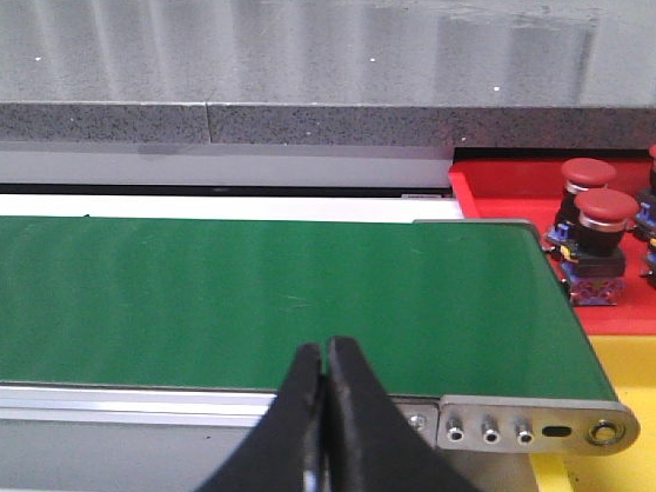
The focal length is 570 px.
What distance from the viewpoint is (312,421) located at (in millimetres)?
85

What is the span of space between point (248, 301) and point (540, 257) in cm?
16.4

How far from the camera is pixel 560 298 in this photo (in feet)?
0.955

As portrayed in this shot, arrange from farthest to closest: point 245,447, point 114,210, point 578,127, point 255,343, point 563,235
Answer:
point 114,210 > point 578,127 > point 563,235 > point 255,343 > point 245,447

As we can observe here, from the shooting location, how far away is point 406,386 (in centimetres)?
24.2

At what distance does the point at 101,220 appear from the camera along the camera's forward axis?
37.1cm

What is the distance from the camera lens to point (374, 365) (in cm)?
25.4

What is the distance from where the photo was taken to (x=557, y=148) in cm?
50.7

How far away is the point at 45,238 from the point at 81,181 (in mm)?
234

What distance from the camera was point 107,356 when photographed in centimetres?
26.6

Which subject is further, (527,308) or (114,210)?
(114,210)

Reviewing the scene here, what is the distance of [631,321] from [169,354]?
25.1 cm

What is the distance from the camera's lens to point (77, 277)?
12.61 inches

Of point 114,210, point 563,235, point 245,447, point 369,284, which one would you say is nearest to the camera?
point 245,447

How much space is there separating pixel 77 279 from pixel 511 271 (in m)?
0.237

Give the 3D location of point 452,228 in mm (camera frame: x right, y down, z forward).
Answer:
(76, -10, 352)

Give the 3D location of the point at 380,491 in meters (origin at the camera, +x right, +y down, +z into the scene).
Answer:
(0.006, 0.028, 0.067)

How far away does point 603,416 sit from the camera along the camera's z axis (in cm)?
22.6

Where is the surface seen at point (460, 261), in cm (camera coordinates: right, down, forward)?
(7.4, 0.9, 32.3)

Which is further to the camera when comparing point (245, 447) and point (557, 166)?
point (557, 166)

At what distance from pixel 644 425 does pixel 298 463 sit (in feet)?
0.947

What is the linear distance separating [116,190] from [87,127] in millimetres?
70

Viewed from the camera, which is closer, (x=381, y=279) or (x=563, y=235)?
(x=381, y=279)
